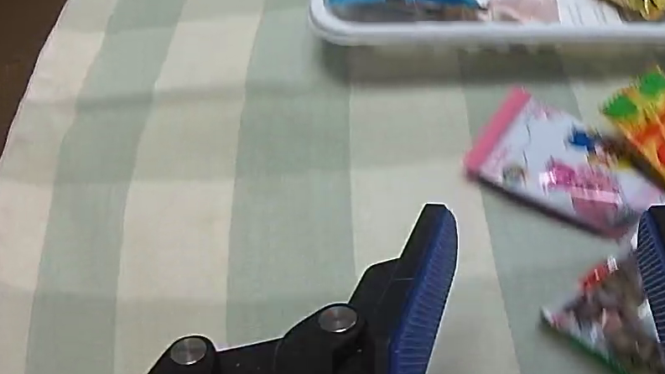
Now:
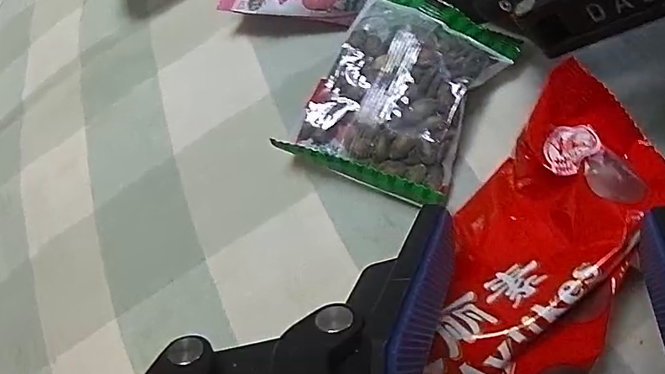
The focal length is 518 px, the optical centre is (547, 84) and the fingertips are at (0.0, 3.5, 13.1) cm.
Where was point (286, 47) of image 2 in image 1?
[525, 225]
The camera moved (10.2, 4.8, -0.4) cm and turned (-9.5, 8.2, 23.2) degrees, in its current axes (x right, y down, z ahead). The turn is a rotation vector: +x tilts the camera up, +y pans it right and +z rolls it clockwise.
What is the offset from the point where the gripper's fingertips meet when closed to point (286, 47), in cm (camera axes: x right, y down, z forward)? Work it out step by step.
Match in image 1: (525, 225)
Lens distortion: too large to triangulate
Estimated depth ≈ 22.4 cm
Right of the camera ≈ -12.4 cm
Down from the camera ≈ -1.8 cm
Offset = (right, down, depth) - fingertips = (-12.4, -1.8, 22.4) - (0.0, 3.5, 13.1) = (-12.4, -5.3, 9.3) cm
Between the fingers? no
